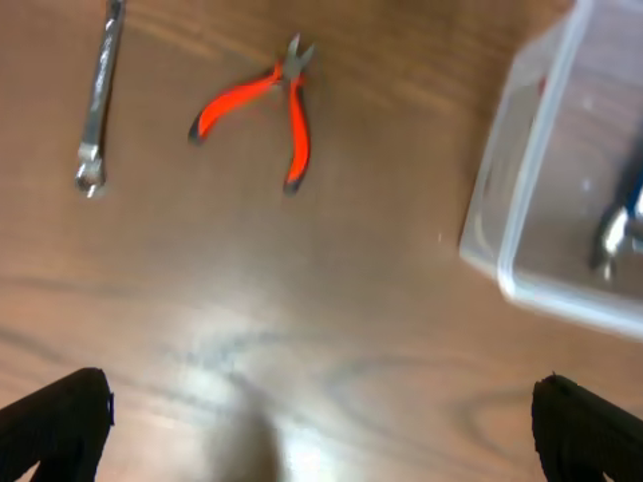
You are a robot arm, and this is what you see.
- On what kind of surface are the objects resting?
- A brown wood-grain surface
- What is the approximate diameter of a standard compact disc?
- About 12 centimetres
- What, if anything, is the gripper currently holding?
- The gripper is not holding anything.
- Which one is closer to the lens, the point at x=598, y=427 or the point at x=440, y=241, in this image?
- The point at x=598, y=427.
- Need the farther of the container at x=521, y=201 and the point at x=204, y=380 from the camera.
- The point at x=204, y=380.
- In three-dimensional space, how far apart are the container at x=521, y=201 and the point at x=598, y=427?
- 182 millimetres.
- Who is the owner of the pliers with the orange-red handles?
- The photo does not provide enough information to tell who owns the pliers.
